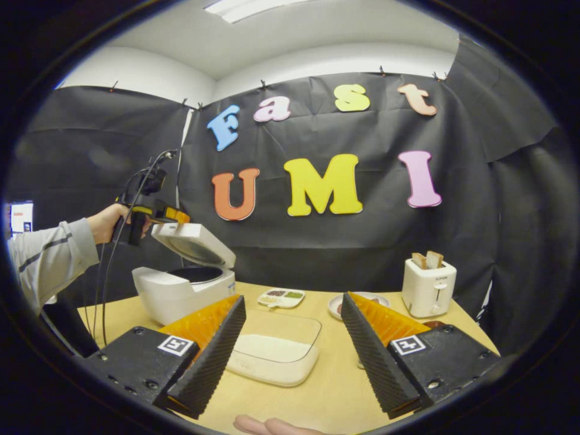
I want to know how far the kitchen scale seen at (275, 354) is from the camera. Use inches. Round it. Reply in plain English.
13 inches, roughly.

I want to know how far the cooker seen at (180, 294) is from the camera. Use inches. Round it. Reply in plain English.
15 inches, roughly.

I want to know how far the point at (223, 156) is from the camera. Use inches. Round it. Reply in plain English.
44 inches, roughly.

I want to know how far the point at (268, 132) is from the camera. Use inches. Round it. Reply in plain English.
40 inches, roughly.

I want to know how far the point at (301, 173) is from the camera. Use inches. Round it. Reply in plain English.
37 inches, roughly.

